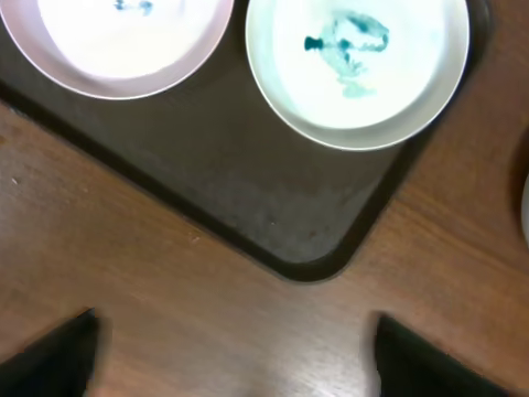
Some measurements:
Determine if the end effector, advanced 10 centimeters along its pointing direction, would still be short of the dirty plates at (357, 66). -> yes
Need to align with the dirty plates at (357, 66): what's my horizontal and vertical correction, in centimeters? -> right by 10.8 and up by 4.6
